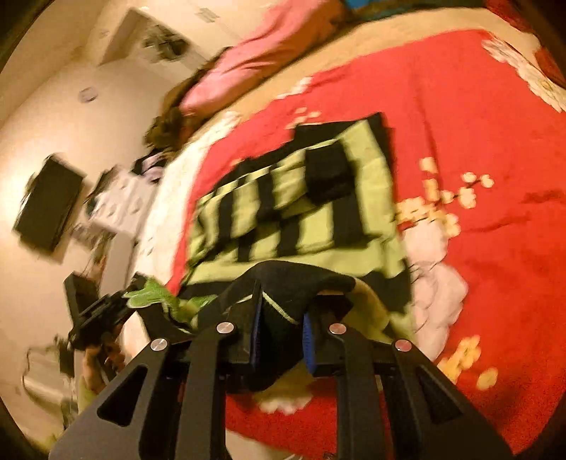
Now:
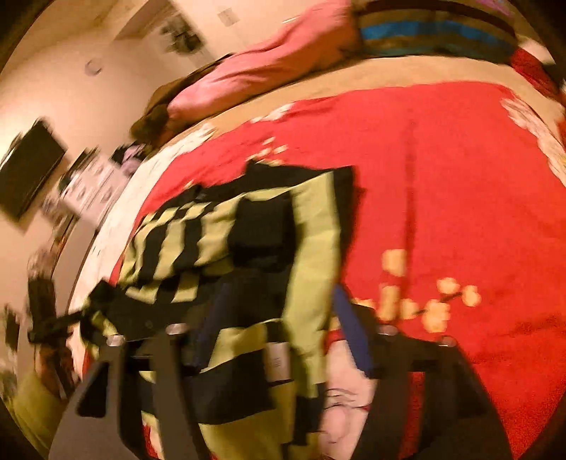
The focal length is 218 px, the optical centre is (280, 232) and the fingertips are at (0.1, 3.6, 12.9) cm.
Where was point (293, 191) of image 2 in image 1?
[342, 138]
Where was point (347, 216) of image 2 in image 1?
[386, 147]
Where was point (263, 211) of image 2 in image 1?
[325, 154]
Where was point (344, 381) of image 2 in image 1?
[419, 256]
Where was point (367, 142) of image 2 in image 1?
[384, 94]
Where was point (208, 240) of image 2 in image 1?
[286, 185]
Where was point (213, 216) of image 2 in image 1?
[283, 168]
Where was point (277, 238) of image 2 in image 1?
[341, 170]
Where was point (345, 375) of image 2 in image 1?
[419, 251]
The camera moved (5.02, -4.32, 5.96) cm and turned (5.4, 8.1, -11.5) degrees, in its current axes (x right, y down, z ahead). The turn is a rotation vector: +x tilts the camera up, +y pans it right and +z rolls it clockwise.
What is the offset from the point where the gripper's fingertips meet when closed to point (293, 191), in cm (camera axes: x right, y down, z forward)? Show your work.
Match in image 1: (342, 138)
Lens distortion: too large to triangulate
Depth by eye ≈ 23.0 cm
Right of the camera = (x − centre x) × depth / focal length = (293 − 280) × 23.0 / 218 = 1.4 cm
Down from the camera = (y − centre y) × depth / focal length = (191 − 232) × 23.0 / 218 = -4.3 cm
Offset = (right, down, depth) − fingertips = (1.4, -4.3, 23.0) − (0.1, 3.6, 12.9) = (1.3, -7.9, 10.1) cm
Is that point where the fingertips would close? no
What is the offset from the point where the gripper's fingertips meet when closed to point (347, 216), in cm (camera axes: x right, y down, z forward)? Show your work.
Match in image 1: (386, 147)
Lens distortion: too large to triangulate
Depth by eye ≈ 19.0 cm
Right of the camera ≈ 6.0 cm
Down from the camera ≈ -1.5 cm
Offset = (right, down, depth) − fingertips = (6.0, -1.5, 19.0) − (0.1, 3.6, 12.9) = (5.9, -5.1, 6.1) cm
Is that point where the fingertips would close? no
